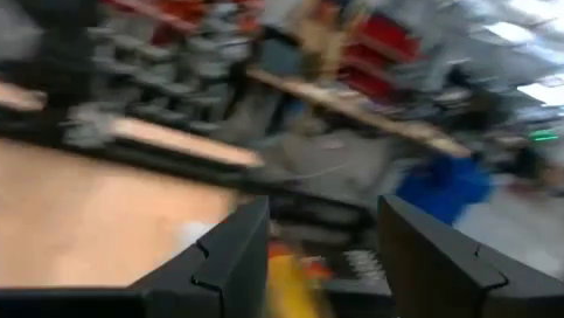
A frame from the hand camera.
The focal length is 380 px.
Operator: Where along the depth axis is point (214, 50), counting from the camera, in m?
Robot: Approximately 2.126 m.
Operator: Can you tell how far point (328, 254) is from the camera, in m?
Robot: Approximately 0.364 m.
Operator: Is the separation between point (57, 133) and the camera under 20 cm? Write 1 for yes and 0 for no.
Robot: 0
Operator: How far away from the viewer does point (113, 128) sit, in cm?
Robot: 65.0 cm or so.
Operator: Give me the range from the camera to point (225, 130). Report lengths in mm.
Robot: Point (225, 130) sits about 3060 mm away.
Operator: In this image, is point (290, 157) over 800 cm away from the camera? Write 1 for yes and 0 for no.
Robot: 0
